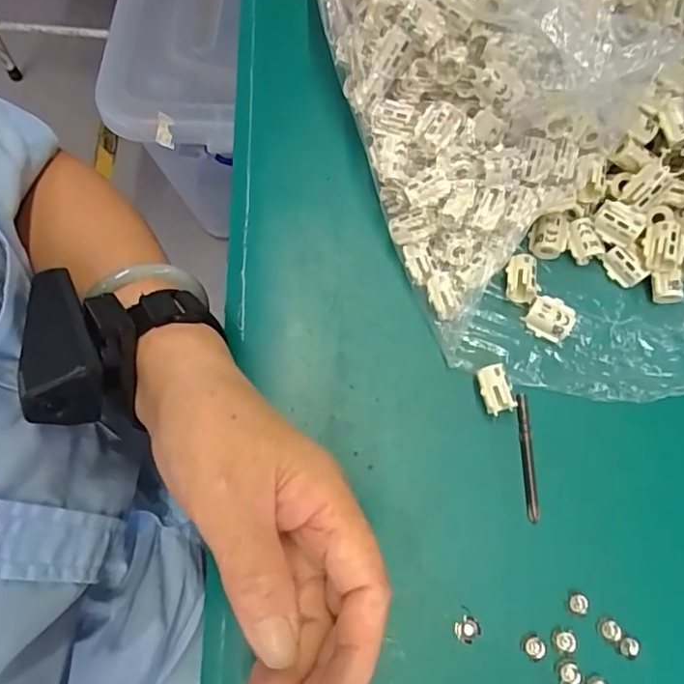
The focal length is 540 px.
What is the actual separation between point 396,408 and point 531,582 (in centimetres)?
9.6

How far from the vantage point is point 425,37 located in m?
0.248

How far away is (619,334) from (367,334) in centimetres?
12.8

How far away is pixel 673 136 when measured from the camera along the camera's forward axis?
0.266 metres

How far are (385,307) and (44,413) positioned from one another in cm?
15.8

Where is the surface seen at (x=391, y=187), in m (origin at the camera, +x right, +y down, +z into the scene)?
(0.025, -0.078, 0.270)

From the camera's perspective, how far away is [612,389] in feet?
0.848

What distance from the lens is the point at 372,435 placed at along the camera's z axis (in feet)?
0.851

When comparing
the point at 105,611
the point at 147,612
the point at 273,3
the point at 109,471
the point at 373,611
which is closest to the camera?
the point at 373,611

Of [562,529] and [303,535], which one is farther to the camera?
[562,529]

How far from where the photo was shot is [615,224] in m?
0.270

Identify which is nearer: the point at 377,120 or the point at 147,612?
the point at 377,120

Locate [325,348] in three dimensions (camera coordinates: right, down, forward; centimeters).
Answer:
(-0.8, 0.3, 27.2)

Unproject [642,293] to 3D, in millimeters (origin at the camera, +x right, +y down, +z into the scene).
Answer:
(158, -26, 283)

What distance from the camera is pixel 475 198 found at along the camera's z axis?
0.860 feet

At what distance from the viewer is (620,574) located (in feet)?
0.798

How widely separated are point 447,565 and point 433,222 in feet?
0.527

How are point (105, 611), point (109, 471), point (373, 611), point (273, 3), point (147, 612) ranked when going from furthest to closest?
point (273, 3)
point (147, 612)
point (105, 611)
point (109, 471)
point (373, 611)

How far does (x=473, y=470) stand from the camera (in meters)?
0.256

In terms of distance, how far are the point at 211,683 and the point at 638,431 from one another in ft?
0.720

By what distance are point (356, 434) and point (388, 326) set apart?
56 millimetres

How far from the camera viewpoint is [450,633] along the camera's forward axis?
237 millimetres
